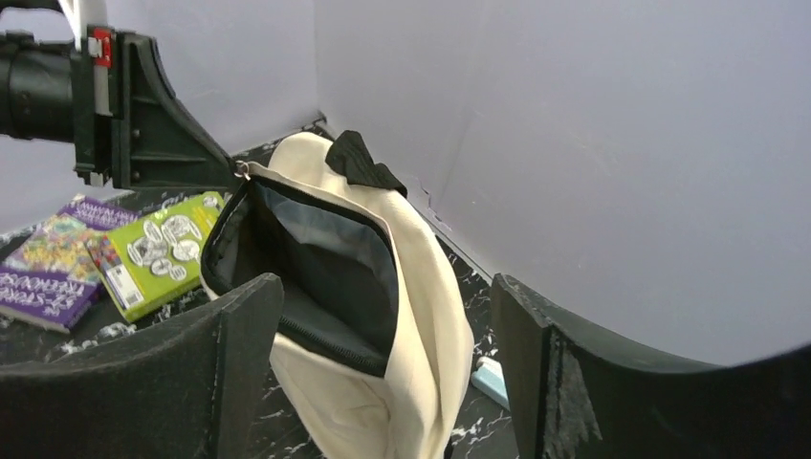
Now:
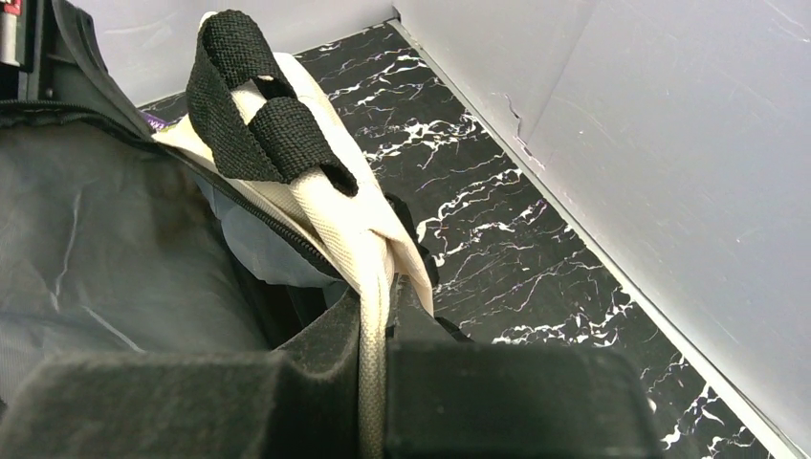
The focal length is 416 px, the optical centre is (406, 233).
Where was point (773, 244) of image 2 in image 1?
[598, 265]
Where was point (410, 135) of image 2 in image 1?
hidden
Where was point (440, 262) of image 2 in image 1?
hidden
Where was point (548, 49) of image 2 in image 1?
[444, 146]
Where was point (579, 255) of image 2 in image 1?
[484, 292]
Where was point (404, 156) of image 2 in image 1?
hidden
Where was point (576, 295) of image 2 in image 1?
[486, 320]
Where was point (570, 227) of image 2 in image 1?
[475, 271]
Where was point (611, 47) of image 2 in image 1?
[485, 145]
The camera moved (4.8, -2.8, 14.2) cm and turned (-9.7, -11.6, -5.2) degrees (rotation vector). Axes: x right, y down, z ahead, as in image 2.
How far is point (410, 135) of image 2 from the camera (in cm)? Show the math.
In image 1: hidden, so can't triangulate
Estimated depth ~ 60.6 cm
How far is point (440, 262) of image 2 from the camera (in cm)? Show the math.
In image 1: hidden, so can't triangulate
Estimated depth ~ 50.6 cm
